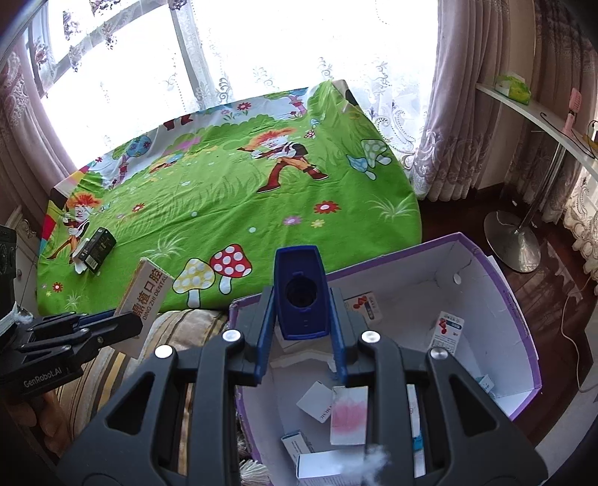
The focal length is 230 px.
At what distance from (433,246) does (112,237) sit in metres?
0.546

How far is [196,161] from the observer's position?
0.504m

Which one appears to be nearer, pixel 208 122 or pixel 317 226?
pixel 317 226

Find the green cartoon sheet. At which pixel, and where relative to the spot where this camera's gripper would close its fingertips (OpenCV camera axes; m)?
(231,209), offset (-0.114, -0.073, 0.225)

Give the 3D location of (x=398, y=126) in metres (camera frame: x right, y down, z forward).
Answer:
(0.448, -0.492, 0.929)

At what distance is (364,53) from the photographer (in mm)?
626

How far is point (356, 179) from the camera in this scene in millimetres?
340

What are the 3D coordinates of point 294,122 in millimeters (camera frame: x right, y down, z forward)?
(-22, -287, 554)

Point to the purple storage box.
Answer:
(523, 329)

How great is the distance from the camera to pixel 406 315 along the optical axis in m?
0.303

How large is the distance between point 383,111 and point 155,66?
915mm

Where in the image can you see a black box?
(97, 248)

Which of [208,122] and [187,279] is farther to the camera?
[208,122]

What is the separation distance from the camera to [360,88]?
74.8 cm

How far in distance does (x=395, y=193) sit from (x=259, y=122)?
44.6cm

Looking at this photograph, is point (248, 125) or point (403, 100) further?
point (403, 100)

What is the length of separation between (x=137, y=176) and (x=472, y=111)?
1.208 meters

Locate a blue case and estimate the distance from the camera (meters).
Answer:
(301,294), 0.118 meters

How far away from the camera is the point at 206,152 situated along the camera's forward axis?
1.717 ft

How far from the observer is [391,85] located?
2.332 ft

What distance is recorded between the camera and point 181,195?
40.7 cm
